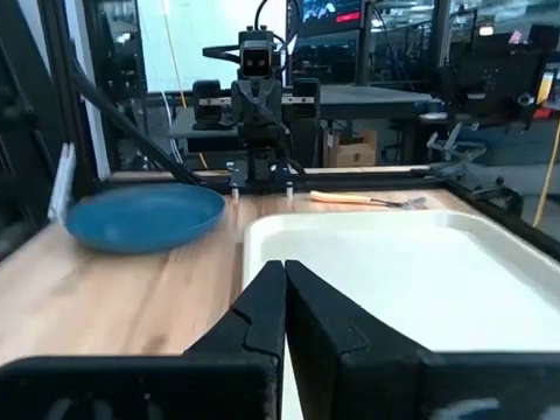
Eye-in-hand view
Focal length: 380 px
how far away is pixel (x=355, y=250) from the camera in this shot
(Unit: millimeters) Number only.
528
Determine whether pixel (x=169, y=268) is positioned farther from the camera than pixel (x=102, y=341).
yes
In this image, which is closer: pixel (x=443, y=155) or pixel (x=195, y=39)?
pixel (x=195, y=39)
